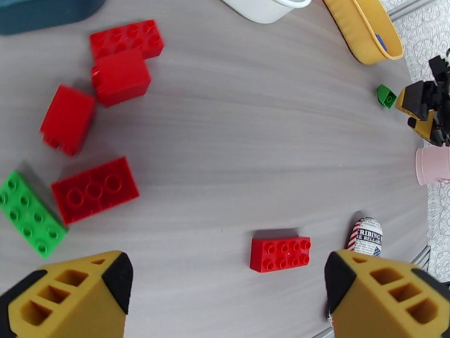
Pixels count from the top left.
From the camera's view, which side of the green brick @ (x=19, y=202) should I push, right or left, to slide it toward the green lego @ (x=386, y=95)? Left
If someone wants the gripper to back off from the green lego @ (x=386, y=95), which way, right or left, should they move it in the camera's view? Left
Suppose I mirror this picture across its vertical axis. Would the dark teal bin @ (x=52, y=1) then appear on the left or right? Right
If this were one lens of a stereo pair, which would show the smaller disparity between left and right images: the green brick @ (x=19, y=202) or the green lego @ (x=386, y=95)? The green lego
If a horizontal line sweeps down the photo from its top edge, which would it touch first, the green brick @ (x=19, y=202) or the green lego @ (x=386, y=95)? The green lego
